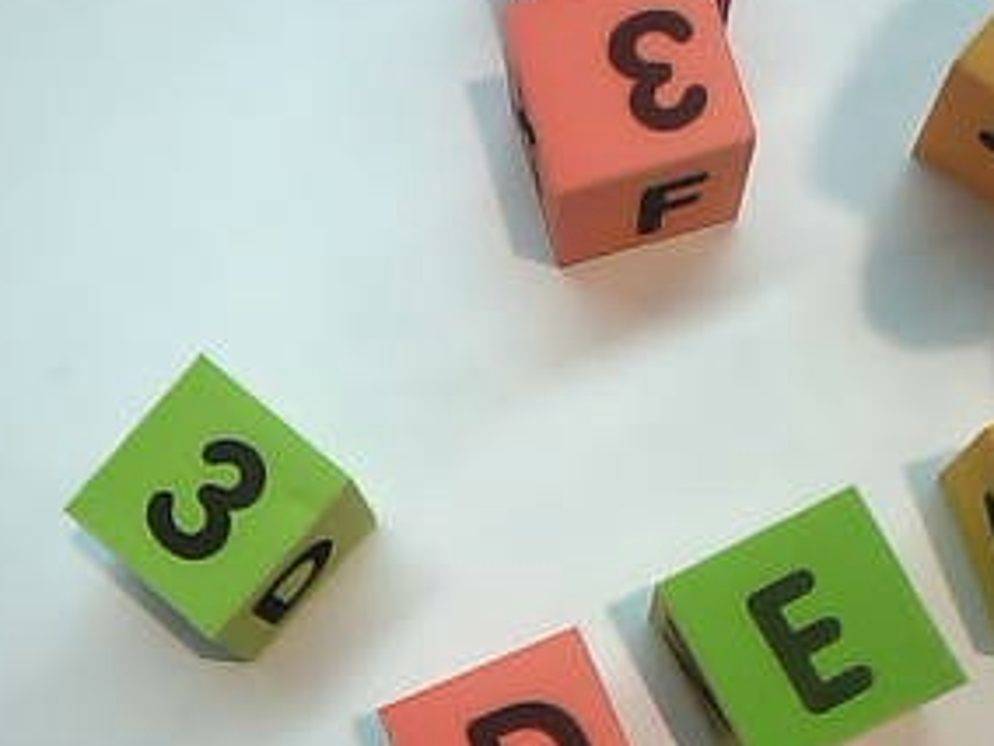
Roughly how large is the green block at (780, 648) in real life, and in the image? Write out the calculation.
True size ≈ 5.2 cm
Opposite edges: (701, 690), (909, 582)
Size in the image = √((909 - 701)² + (690 - 582)²) = 234 px
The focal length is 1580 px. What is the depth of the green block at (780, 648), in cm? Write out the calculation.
Depth = focal length × true size / size in the image = 1580 × 5.2 / 234 = 35.1 cm
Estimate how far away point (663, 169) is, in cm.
38.3
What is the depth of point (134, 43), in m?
0.454
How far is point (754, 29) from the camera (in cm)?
43.8
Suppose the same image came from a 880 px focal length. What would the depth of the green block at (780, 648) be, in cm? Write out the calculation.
Depth = focal length × true size / size in the image = 880 × 5.2 / 234 = 19.6 cm
